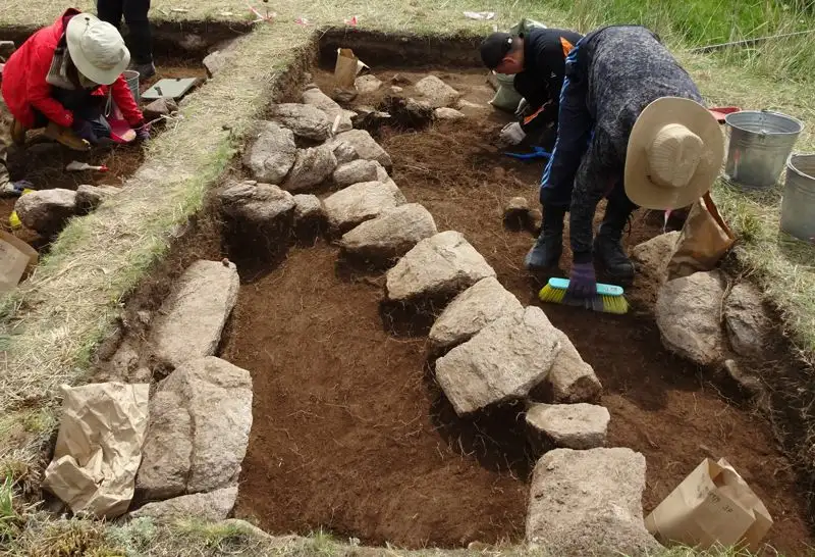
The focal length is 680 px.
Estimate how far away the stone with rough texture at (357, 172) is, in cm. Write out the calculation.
Edge pixels: (332, 178), (386, 170)
Physical size ≈ 38.3 cm
Size in pixels = sqrt((386 - 332)^2 + (178 - 170)^2) = 55 px
Distance = focal length * physical size / size in pixels = 680 * 38.3 / 55 = 473.5 cm
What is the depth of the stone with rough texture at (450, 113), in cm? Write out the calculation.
Edge pixels: (433, 113), (464, 114)
Physical size ≈ 27.3 cm
Size in pixels = sqrt((464 - 433)^2 + (114 - 113)^2) = 31 px
Distance = focal length * physical size / size in pixels = 680 * 27.3 / 31 = 598.8 cm
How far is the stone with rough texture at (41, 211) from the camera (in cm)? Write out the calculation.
Edge pixels: (13, 208), (77, 208)
Physical size ≈ 39.2 cm
Size in pixels = 77 - 13 = 64 px
Distance = focal length * physical size / size in pixels = 680 * 39.2 / 64 = 416.5 cm
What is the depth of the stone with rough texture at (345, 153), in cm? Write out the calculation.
Edge pixels: (336, 140), (346, 163)
Physical size ≈ 18.4 cm
Size in pixels = sqrt((346 - 336)^2 + (163 - 140)^2) = 25 px
Distance = focal length * physical size / size in pixels = 680 * 18.4 / 25 = 500.5 cm
